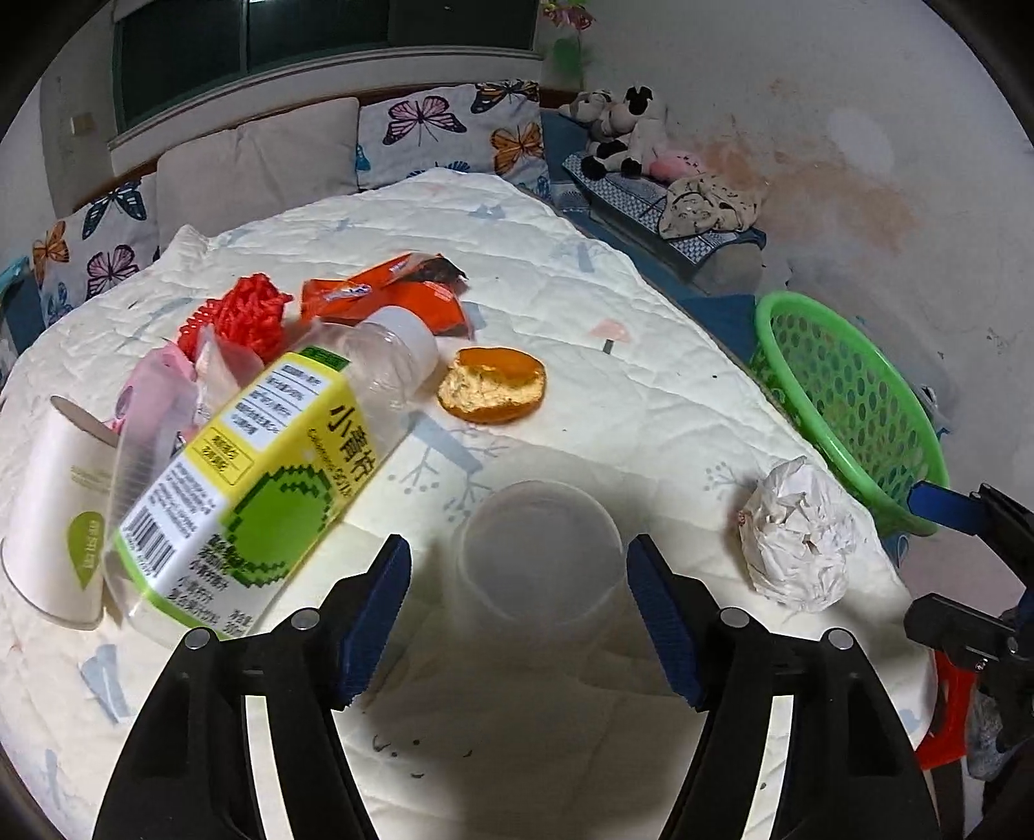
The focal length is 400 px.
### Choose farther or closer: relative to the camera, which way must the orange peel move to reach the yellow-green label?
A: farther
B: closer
B

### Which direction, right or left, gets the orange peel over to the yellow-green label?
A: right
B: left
B

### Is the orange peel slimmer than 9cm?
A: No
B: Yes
B

